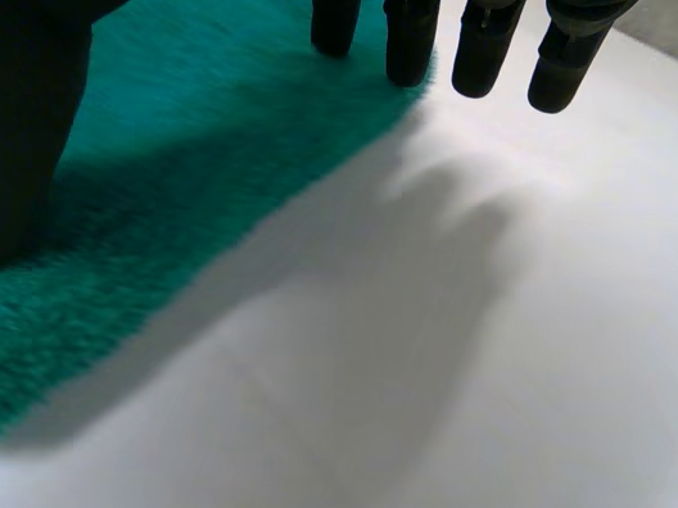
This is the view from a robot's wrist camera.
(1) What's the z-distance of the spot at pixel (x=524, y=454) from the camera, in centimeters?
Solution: 12.7
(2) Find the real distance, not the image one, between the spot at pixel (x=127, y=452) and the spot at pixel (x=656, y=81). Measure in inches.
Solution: 18.4
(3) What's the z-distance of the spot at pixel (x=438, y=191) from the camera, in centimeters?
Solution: 20.1
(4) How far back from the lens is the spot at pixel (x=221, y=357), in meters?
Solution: 0.123
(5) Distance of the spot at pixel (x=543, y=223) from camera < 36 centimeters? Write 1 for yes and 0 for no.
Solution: 1
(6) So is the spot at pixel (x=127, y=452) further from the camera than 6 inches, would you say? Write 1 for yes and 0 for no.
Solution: 0
